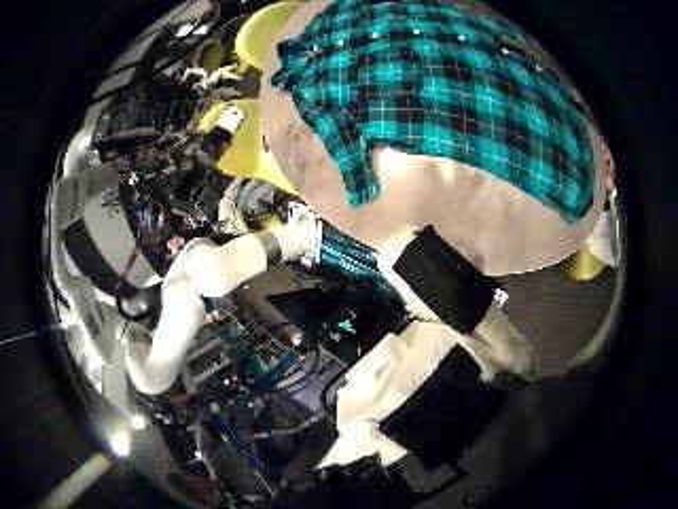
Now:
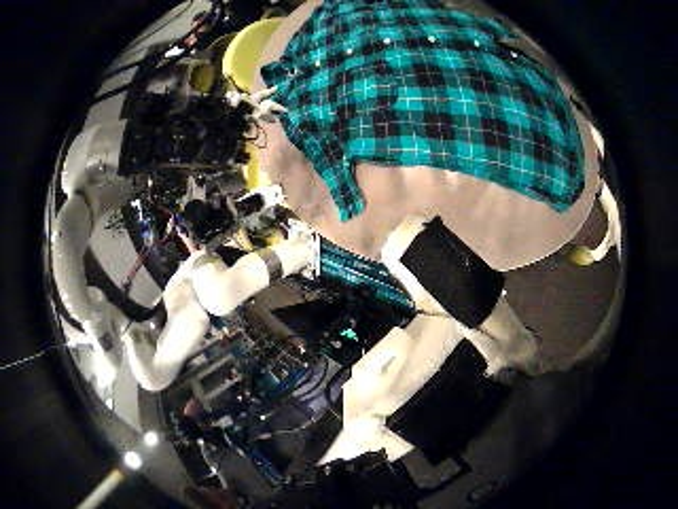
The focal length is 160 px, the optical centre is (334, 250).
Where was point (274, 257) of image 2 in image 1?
[273, 240]
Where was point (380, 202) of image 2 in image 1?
[395, 189]
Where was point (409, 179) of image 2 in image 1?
[428, 169]
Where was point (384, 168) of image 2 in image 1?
[403, 154]
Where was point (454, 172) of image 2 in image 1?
[474, 168]
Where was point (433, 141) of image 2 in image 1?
[456, 133]
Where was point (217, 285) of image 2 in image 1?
[210, 267]
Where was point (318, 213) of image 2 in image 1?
[326, 195]
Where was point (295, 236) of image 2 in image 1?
[296, 220]
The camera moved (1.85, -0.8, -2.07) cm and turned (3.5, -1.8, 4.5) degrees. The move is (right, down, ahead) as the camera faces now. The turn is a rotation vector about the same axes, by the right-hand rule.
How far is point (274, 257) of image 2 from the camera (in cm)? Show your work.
In image 1: (273, 240)
Lens distortion: small
Corrected for the turn = (273, 240) rotated by (-3.5, 1.8, -4.5) degrees = (279, 254)
Shift in x = 279 − 274 = 5 px, too small to triangulate
Estimated depth ≈ 39.7 cm
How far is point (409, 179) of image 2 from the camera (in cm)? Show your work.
In image 1: (428, 169)
Lens distortion: too large to triangulate
Estimated depth ≈ 22.2 cm
